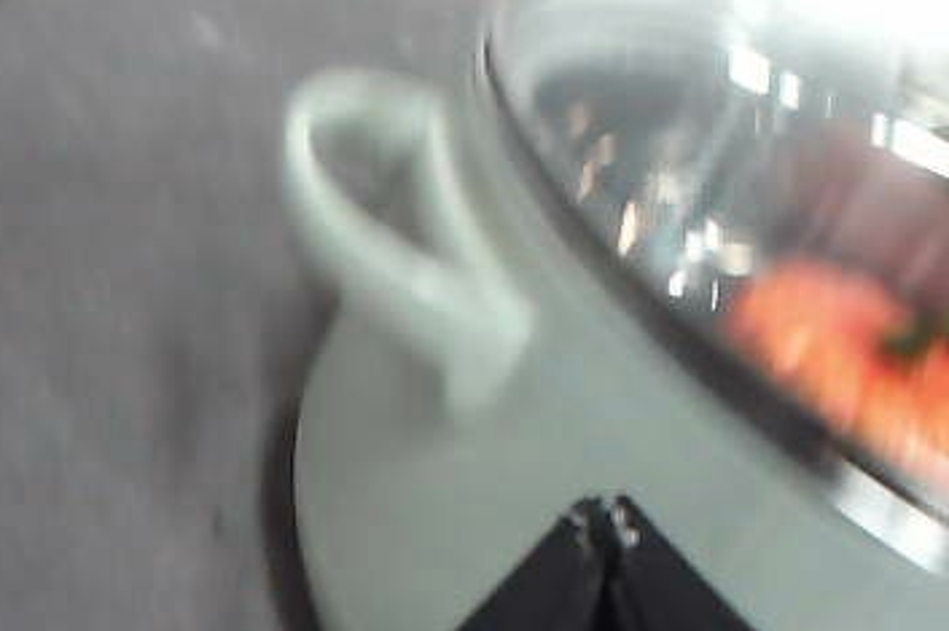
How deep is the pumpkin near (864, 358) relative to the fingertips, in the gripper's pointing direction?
6.3 in
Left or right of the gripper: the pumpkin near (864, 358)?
Right
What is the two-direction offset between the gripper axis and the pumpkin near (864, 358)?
2.5 in right, then 1.9 in down
